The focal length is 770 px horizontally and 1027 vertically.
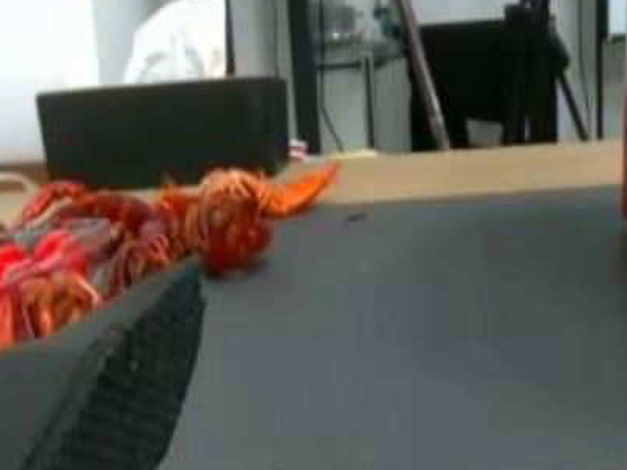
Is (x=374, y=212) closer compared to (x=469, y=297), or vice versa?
(x=469, y=297)

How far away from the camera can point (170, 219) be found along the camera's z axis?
469mm

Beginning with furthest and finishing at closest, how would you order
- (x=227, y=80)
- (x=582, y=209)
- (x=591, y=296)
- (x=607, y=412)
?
(x=227, y=80)
(x=582, y=209)
(x=591, y=296)
(x=607, y=412)

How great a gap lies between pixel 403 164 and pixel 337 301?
383mm

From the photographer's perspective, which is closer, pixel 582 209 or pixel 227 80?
pixel 582 209

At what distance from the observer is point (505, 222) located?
0.489m

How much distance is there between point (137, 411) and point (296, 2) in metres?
1.287

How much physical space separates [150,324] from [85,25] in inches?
32.52

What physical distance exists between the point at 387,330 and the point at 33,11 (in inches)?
25.82

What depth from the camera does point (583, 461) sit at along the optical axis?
216mm

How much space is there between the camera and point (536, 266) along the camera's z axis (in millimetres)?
396

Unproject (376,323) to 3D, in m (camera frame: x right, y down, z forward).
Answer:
(0.030, 0.030, 0.347)

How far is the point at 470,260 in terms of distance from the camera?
0.422 metres

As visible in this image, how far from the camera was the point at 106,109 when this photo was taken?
2.525 feet

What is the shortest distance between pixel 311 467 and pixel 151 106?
56.4 centimetres

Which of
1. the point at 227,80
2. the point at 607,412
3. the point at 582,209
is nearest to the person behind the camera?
the point at 607,412

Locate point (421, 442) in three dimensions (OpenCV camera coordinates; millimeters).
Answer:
(35, 50, 242)

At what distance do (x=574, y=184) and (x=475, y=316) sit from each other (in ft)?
0.932

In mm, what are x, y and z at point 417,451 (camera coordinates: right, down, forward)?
(33, 52, 238)

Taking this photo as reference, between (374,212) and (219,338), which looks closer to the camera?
(219,338)

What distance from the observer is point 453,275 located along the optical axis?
396mm

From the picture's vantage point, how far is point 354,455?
24.3 cm

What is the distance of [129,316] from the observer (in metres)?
0.106
